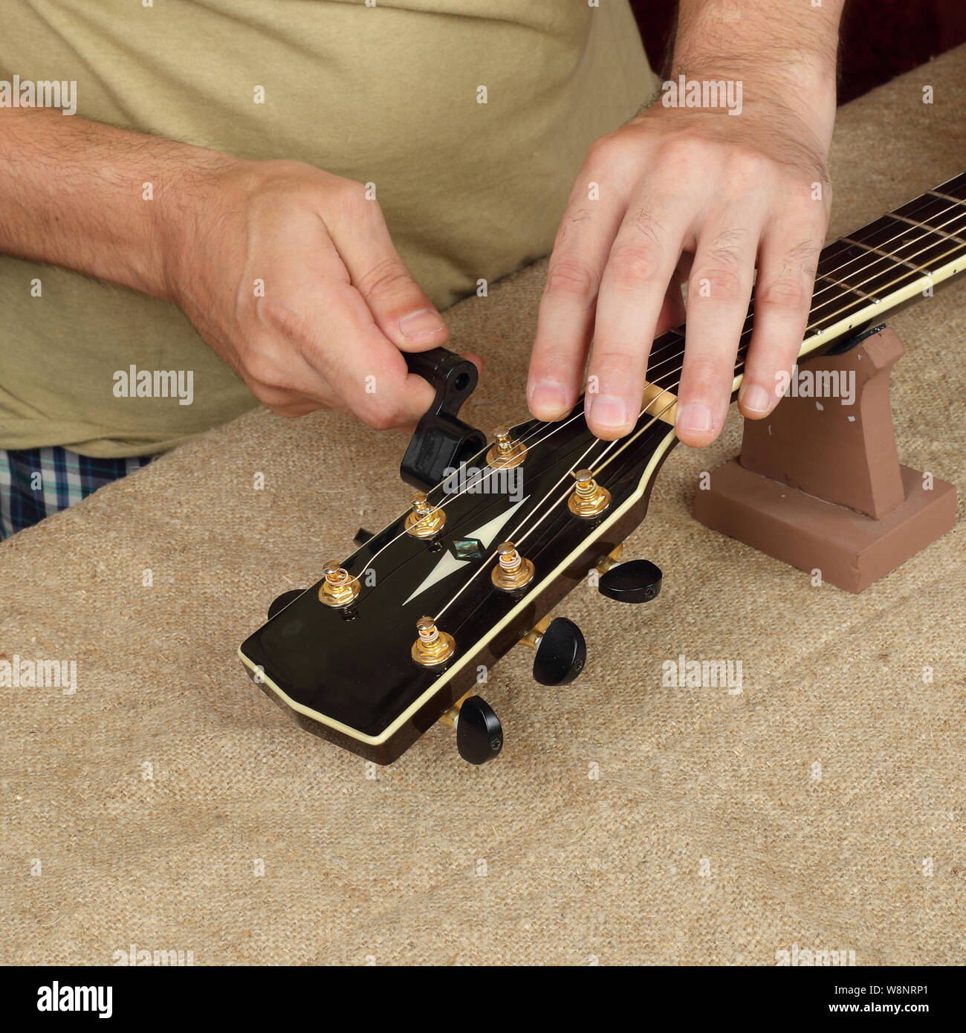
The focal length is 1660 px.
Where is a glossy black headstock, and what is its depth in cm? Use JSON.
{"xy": [454, 588], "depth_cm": 63.6}
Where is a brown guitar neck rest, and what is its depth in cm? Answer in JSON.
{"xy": [831, 475], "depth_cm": 73.4}
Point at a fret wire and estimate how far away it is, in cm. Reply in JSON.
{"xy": [878, 252], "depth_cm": 75.2}
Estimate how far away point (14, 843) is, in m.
0.655
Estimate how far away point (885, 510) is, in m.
0.724
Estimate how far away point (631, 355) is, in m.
0.648
